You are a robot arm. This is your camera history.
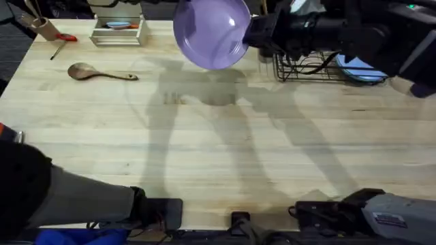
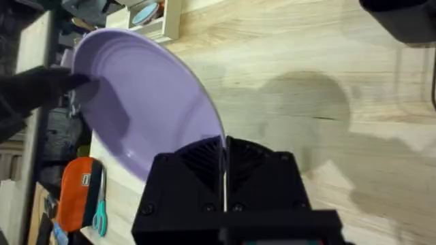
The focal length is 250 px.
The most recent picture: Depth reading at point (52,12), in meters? 2.223m
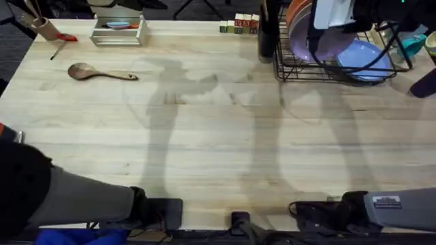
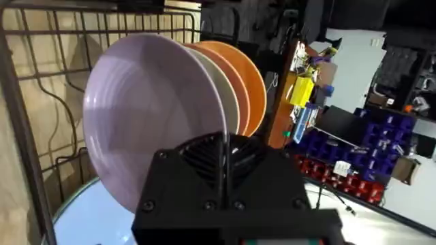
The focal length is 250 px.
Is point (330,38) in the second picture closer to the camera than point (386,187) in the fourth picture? yes
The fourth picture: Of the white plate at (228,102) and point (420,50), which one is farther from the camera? point (420,50)
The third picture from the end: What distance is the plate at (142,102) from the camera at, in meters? 0.232m
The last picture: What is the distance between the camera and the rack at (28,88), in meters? 0.263m
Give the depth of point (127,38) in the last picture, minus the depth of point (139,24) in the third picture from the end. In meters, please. -0.425m
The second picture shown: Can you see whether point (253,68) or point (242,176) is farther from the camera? point (253,68)
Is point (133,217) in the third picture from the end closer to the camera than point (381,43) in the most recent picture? yes
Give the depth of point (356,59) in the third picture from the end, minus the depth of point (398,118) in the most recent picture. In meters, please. -3.848m
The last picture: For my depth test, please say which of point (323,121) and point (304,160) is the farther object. point (304,160)
